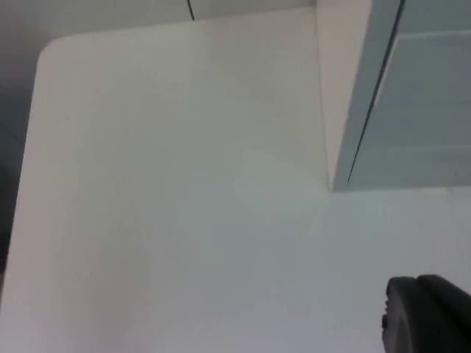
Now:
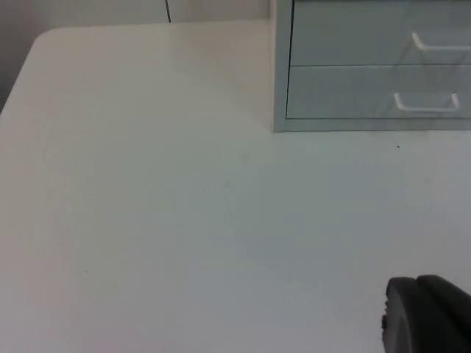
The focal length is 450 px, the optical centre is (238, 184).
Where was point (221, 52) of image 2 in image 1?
[259, 64]
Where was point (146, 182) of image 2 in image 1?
[196, 268]
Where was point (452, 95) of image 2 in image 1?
out of view
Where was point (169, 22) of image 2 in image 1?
[193, 20]
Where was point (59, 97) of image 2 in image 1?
[84, 147]
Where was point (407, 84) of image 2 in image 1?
out of view
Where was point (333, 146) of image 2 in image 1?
[403, 208]
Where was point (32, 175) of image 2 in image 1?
[74, 263]
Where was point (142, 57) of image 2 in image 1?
[167, 78]
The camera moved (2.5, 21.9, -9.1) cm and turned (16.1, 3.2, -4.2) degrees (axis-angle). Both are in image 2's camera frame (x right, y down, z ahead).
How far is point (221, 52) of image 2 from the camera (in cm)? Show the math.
In image 1: (259, 64)
Lens distortion: small
Without the rotation = (259, 64) rotated by (-16.1, -3.2, 4.2) degrees = (237, 194)
Shift in y = 194 − 52 = 142 px
Pixels from centre = 194 − 184 = 10 px
Depth = (focal length × move down − pixels from centre × move ahead) ÷ shift = (450 × 21.9 − 10 × (-9.1)) ÷ 142 = (9855 − (-91)) ÷ 142 = 9946 ÷ 142 = 70.0 cm
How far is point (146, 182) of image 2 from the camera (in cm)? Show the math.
In image 1: (196, 268)
Lens distortion: small
Without the rotation = (196, 268) rotated by (-16.1, -3.2, 4.2) degrees = (153, 406)
Shift in y = 406 − 182 = 224 px
Pixels from centre = 406 − 184 = 222 px
Depth = (focal length × move down − pixels from centre × move ahead) ÷ shift = (450 × 21.9 − 222 × (-9.1)) ÷ 224 = (9855 − (-2020.2)) ÷ 224 = 11875.2 ÷ 224 = 53.0 cm
